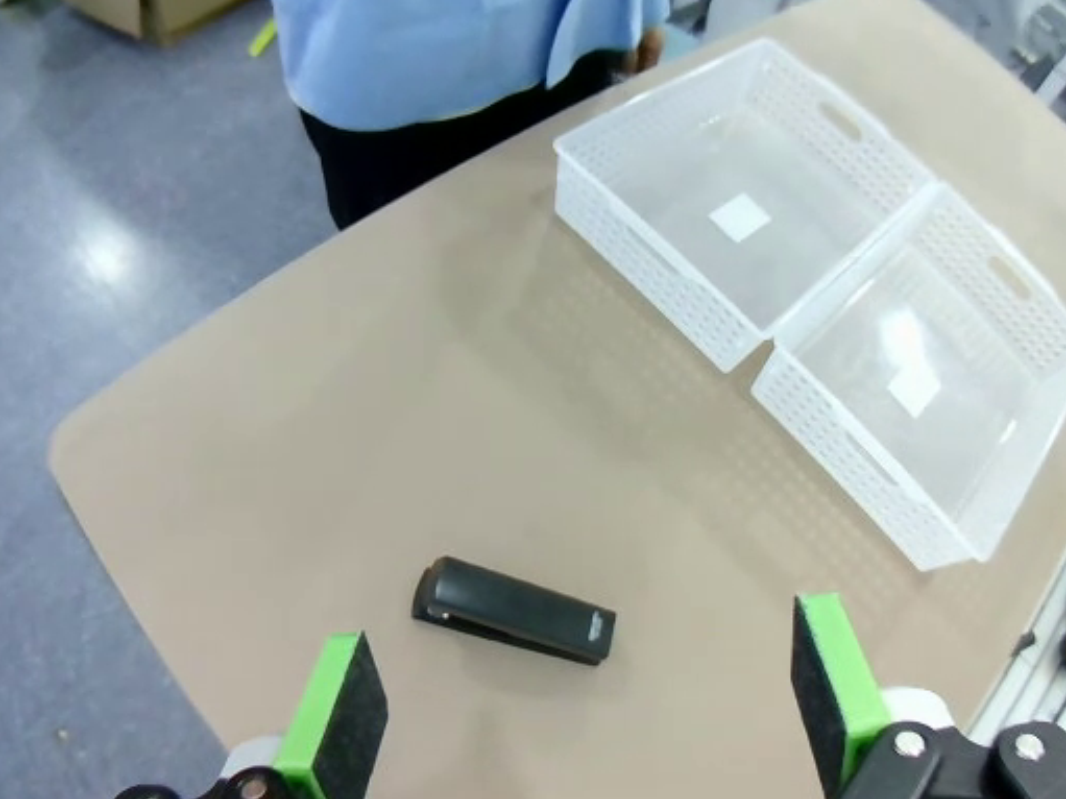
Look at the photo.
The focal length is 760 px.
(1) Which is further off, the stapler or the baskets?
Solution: baskets
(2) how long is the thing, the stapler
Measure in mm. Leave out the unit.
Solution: 117
